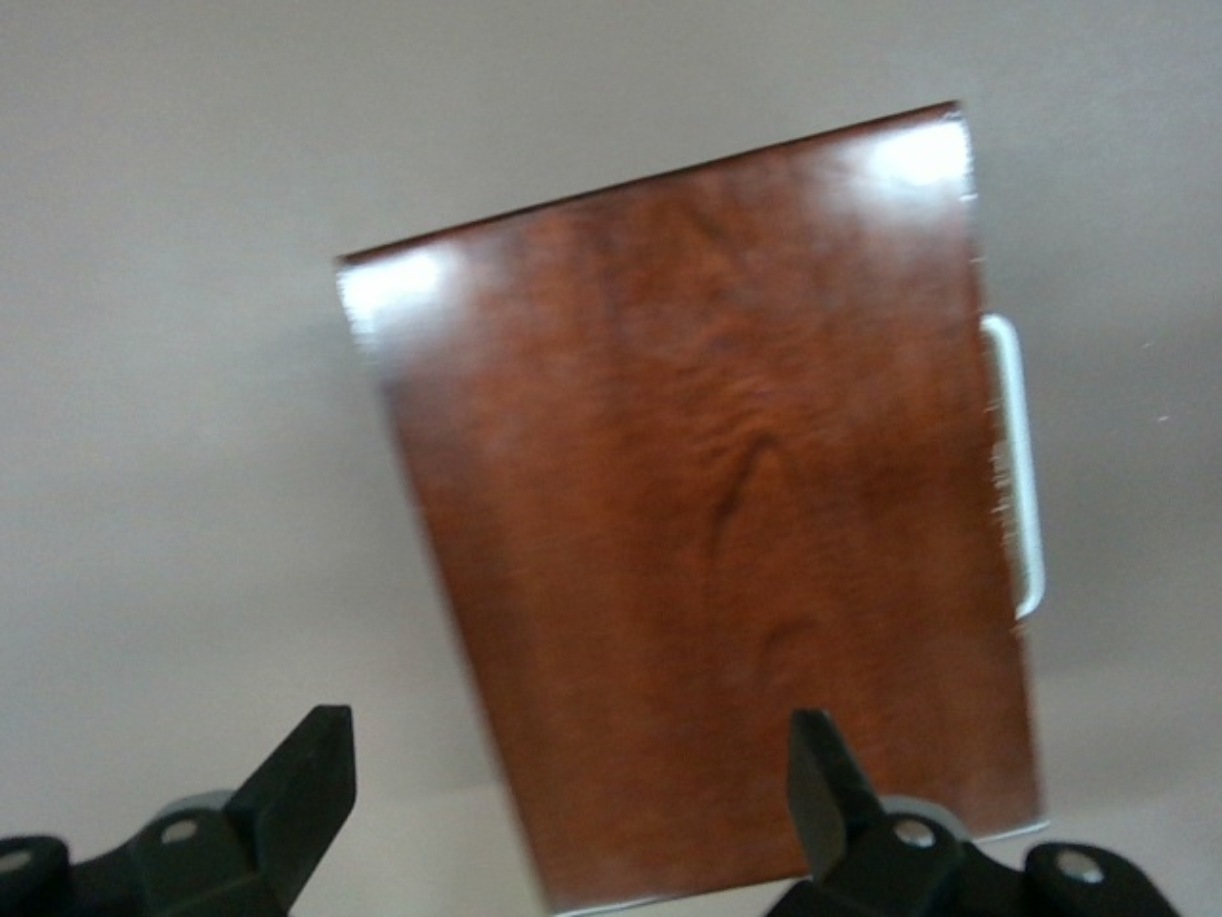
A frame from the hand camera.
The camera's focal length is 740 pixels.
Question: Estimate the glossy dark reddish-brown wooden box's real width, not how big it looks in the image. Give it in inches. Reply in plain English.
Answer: The width across the glossy dark reddish-brown wooden box works out to 9.8 in.

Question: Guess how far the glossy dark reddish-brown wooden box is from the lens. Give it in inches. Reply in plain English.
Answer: The depth of the glossy dark reddish-brown wooden box is 12.5 in.

